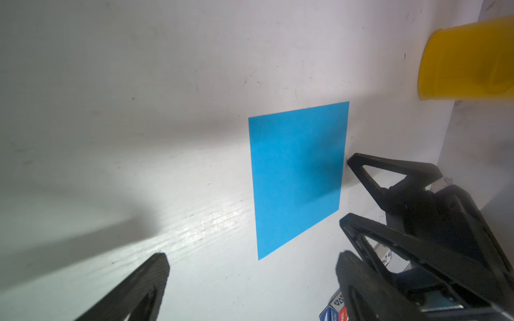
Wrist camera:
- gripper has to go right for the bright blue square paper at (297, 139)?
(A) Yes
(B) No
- A
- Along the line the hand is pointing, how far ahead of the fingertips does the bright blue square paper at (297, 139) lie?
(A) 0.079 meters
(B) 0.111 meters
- A
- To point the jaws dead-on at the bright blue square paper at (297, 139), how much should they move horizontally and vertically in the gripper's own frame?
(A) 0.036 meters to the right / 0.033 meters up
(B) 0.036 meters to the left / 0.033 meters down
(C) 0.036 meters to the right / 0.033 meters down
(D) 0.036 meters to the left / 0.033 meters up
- A
